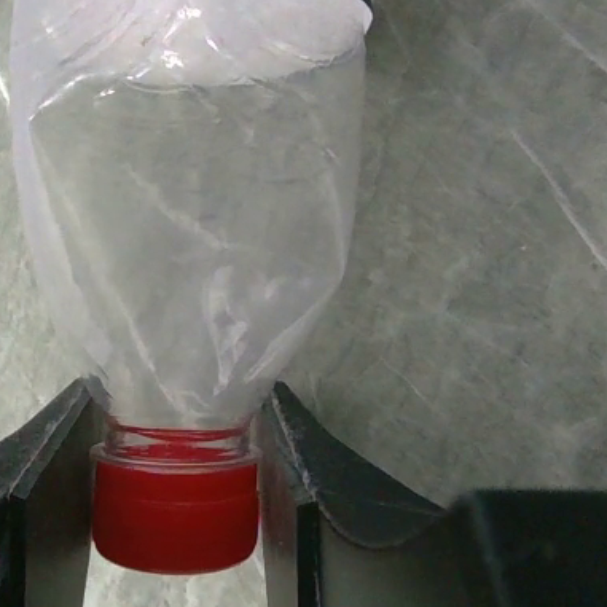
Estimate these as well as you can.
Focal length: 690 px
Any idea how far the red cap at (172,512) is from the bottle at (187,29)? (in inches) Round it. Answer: 3 in
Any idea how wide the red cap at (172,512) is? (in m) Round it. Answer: 0.02 m
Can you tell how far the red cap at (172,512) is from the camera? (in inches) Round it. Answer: 5 in
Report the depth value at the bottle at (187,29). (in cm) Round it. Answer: 12 cm
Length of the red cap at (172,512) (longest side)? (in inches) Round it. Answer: 1 in
